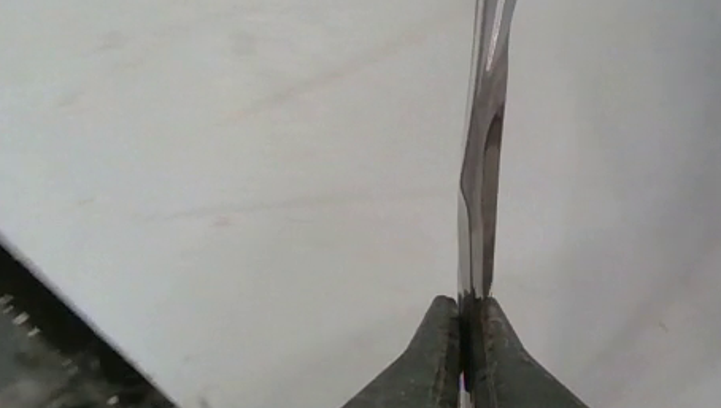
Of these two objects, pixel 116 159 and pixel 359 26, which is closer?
pixel 359 26

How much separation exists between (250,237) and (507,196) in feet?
0.29

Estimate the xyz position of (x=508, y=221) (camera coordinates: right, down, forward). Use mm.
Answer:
(51, 6, 228)

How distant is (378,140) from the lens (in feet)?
0.72

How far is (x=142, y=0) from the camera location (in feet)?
0.68

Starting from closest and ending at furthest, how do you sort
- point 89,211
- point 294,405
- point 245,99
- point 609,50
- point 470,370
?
point 470,370, point 609,50, point 245,99, point 89,211, point 294,405

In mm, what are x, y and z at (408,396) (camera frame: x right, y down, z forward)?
(7, 25, 89)

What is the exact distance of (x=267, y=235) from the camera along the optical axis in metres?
0.24

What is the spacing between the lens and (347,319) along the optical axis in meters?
0.26

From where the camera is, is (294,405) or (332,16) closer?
(332,16)

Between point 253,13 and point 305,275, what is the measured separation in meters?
0.09

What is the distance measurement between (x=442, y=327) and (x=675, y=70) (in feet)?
0.42

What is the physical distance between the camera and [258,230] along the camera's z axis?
241mm

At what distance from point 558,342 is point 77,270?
0.580 feet

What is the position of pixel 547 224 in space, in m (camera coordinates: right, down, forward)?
(0.064, 0.007, 0.227)

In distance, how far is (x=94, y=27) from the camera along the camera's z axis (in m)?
0.21

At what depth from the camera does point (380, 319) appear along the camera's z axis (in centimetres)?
25.6

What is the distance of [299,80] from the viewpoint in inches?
8.34

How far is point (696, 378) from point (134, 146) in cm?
22.4

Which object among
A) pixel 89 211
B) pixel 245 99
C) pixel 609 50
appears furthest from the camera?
pixel 89 211

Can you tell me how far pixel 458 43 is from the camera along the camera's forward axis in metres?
0.20

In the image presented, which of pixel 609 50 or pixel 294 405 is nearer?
pixel 609 50

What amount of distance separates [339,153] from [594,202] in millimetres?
86
